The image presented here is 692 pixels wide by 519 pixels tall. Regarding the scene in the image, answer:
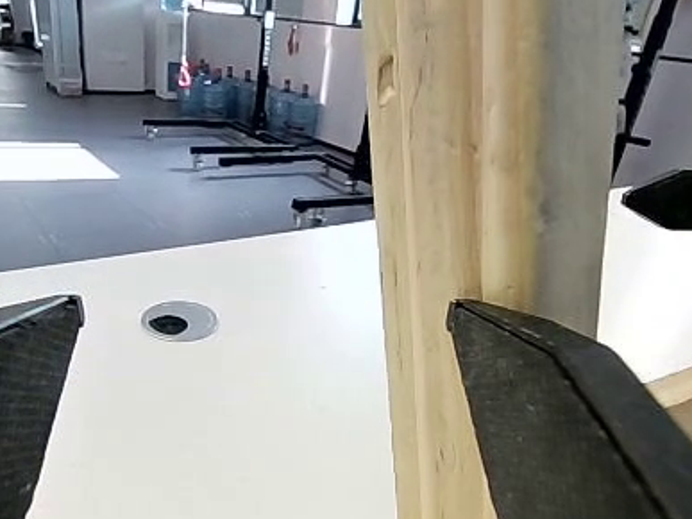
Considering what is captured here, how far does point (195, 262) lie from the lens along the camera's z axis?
49.5 cm

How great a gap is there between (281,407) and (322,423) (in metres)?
0.027

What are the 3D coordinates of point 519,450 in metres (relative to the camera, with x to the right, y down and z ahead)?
(0.023, 0.026, 0.077)

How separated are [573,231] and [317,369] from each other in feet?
0.954

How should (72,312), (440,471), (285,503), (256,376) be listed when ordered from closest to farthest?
(72,312)
(440,471)
(285,503)
(256,376)

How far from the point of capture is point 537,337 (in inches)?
3.02

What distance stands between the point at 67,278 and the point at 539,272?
0.427 m

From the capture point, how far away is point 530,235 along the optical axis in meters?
0.098

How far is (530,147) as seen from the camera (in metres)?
0.094

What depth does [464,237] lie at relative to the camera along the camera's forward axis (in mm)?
102

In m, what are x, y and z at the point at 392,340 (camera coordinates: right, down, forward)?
(0.010, 0.018, 0.121)

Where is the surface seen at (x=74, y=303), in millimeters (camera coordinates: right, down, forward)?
(-47, 8, 89)

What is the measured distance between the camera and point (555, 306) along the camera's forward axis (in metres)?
0.103

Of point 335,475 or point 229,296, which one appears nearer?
point 335,475

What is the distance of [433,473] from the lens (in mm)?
122

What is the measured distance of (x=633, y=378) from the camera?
0.227 feet

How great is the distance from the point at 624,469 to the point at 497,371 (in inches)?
1.05

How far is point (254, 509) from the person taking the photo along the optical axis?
258 millimetres

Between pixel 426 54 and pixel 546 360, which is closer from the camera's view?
pixel 546 360

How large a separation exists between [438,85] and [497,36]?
0.012 metres

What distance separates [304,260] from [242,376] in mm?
203

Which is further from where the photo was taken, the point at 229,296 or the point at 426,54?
the point at 229,296

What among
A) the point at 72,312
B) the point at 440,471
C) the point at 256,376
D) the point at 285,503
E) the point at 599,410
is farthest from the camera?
the point at 256,376
